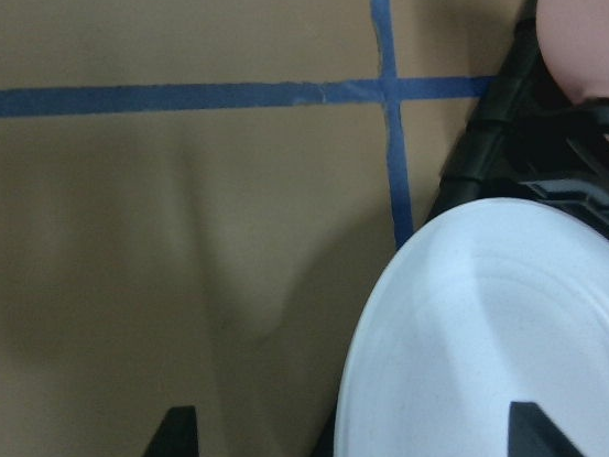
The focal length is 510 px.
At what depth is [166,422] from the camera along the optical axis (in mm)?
135

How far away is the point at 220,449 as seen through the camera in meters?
0.196

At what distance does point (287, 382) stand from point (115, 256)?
0.083m

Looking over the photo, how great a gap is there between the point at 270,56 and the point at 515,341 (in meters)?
0.157

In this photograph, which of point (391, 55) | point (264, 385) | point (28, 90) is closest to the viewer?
point (28, 90)

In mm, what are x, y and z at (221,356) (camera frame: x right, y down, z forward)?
(-32, 49, 197)

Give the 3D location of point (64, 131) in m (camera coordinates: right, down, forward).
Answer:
(-0.084, -0.034, 0.179)

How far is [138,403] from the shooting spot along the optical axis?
0.186m

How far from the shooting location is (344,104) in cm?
21.5

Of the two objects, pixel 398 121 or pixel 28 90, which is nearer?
pixel 28 90

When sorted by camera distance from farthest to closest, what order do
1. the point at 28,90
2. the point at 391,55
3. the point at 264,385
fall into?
the point at 391,55, the point at 264,385, the point at 28,90

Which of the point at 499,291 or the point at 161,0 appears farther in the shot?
the point at 499,291

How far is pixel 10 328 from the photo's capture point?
0.173m

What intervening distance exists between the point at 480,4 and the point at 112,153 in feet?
0.585

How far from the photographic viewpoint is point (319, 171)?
0.211 m

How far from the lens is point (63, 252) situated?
0.586 feet

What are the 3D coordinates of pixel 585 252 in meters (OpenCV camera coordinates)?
(0.116, 0.010, 0.211)

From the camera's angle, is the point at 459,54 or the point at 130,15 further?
the point at 459,54

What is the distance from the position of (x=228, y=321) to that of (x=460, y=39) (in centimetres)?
16.3

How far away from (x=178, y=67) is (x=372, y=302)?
4.42 inches

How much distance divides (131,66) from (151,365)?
10.9cm

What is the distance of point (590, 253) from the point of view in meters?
0.211

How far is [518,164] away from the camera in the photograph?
0.214 m
